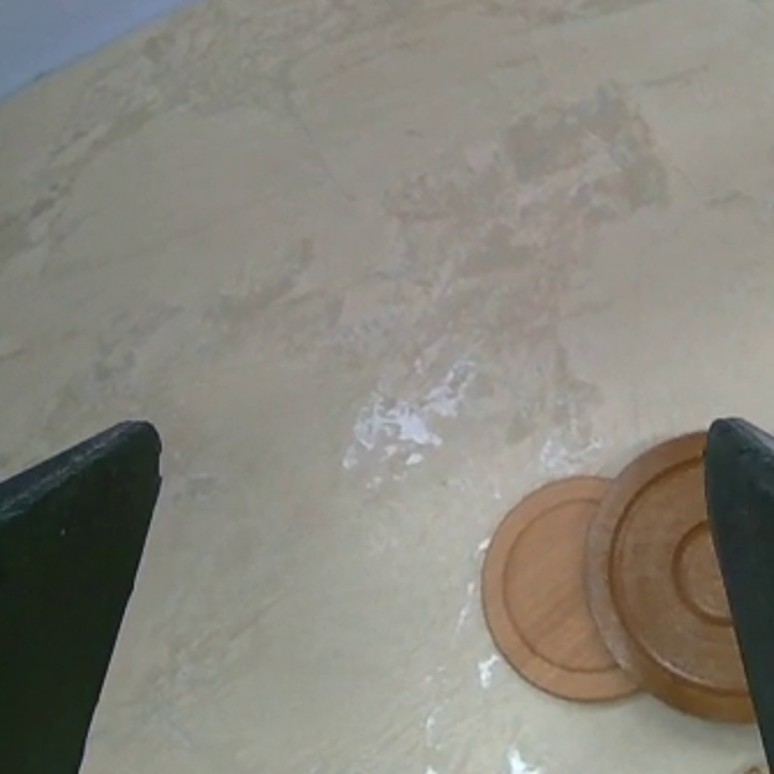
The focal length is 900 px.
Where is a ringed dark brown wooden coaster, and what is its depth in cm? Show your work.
Position in the image: (537, 606)
Opposite edges: (539, 489), (567, 699)
Apparent span = √((567 − 539)² + (699 − 489)²) = 212 px
True span ≈ 8.5 cm
Depth = focal length × true span ÷ apparent span = 900 × 8.5 ÷ 212 = 36.1 cm
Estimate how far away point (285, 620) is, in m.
0.41
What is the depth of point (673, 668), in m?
0.34
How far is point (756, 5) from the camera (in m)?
0.48
